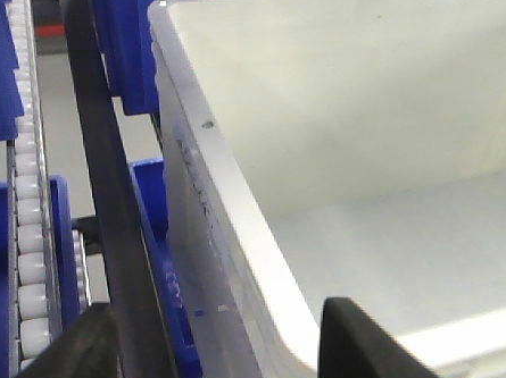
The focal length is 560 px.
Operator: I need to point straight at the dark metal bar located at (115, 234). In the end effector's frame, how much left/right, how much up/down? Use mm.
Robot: left by 86 millimetres and down by 141 millimetres
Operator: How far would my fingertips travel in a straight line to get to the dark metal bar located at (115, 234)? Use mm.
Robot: 387 millimetres
